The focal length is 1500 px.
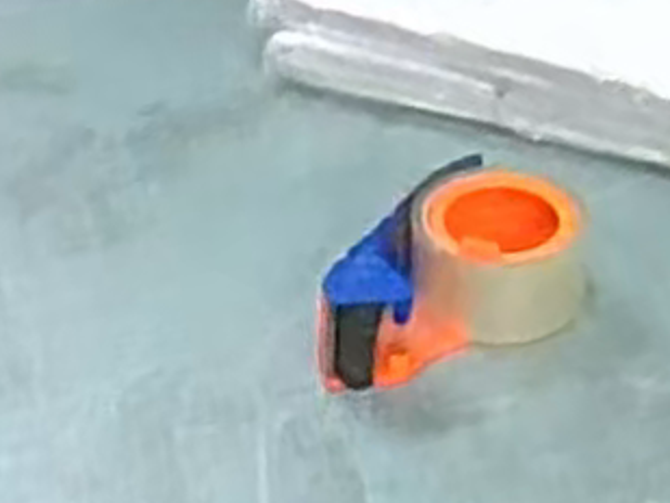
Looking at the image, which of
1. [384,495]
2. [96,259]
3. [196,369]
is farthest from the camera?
[96,259]

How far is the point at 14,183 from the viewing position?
93.8 cm

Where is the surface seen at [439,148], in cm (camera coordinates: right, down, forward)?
(6.3, -6.3, 91.2)

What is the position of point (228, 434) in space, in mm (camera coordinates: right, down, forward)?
(-52, 90, 735)

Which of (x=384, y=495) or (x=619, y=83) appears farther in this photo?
(x=619, y=83)

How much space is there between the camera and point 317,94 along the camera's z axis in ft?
3.246

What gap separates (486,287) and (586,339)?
0.188 feet

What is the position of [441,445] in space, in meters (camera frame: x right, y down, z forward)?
(0.051, 0.093, 0.726)

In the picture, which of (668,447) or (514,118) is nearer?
(668,447)

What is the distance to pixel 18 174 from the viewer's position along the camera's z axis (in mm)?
945

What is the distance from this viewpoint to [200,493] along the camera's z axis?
0.707m

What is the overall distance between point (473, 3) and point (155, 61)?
232mm

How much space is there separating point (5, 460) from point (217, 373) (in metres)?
0.116

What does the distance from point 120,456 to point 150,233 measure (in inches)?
7.66

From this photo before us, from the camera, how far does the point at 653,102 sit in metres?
0.864

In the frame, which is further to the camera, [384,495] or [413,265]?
[413,265]

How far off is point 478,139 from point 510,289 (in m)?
0.163

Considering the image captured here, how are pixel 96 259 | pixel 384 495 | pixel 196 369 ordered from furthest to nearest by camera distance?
pixel 96 259
pixel 196 369
pixel 384 495

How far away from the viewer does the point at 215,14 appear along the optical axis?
1.072 meters

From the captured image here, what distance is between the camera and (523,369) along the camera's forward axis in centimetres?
76.2

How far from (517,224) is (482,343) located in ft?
0.217

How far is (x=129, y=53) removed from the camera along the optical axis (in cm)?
104.9

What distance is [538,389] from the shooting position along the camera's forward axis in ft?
2.470
